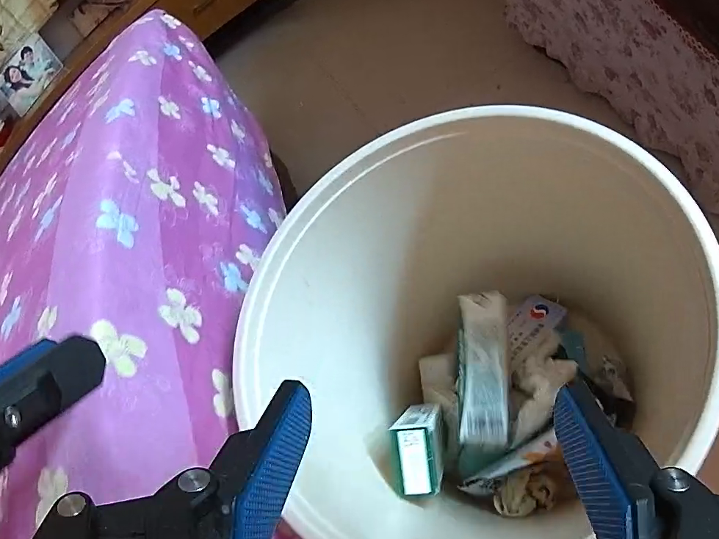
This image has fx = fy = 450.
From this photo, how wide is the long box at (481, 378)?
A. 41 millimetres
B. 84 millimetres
A.

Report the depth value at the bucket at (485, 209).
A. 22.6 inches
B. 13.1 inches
B.

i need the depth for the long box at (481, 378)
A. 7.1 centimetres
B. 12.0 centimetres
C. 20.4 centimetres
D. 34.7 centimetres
D.

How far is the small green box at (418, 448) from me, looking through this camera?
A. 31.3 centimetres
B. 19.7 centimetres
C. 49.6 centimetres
A.

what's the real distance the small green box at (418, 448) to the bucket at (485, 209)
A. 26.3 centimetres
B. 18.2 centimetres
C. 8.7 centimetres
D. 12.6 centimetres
B.

